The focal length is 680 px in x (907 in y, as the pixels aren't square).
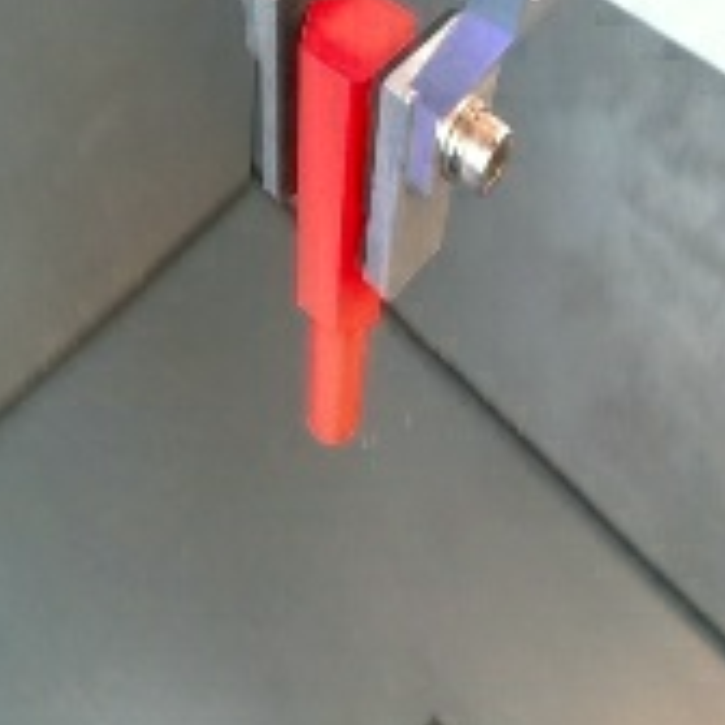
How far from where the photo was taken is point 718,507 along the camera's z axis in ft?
1.273

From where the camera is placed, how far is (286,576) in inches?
14.95

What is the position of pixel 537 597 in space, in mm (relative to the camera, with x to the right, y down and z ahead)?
(98, 100, 393)

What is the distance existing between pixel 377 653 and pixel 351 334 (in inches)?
9.18

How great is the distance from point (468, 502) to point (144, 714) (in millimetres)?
202

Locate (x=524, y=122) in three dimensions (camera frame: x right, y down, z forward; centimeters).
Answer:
(9.7, -10.9, 41.4)

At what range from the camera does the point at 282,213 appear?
49.1 centimetres

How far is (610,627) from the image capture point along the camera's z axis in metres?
0.392

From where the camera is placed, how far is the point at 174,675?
34.9cm

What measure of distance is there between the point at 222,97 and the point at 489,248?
8.03 inches

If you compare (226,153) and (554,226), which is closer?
(554,226)

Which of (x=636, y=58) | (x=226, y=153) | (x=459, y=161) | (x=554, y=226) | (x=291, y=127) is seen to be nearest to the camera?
(x=459, y=161)

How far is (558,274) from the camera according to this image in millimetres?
417

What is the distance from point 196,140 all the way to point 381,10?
354mm

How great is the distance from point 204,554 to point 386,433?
0.406 feet

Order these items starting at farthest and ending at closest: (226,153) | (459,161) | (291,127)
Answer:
1. (226,153)
2. (291,127)
3. (459,161)

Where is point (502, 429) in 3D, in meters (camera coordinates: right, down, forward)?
(0.088, 0.031, 0.437)

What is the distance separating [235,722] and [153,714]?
42mm

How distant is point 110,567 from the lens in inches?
14.49

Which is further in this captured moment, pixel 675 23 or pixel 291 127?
pixel 291 127

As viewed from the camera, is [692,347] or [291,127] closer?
[291,127]

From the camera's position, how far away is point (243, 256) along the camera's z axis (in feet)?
1.544

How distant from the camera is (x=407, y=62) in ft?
0.385
